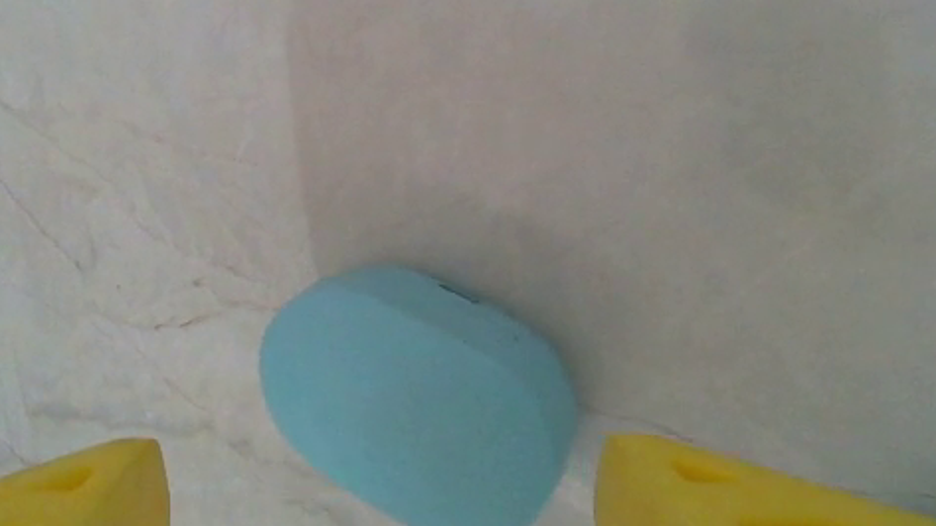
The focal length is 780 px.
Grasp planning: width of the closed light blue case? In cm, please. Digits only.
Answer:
5.8
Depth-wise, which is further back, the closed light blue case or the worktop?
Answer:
worktop
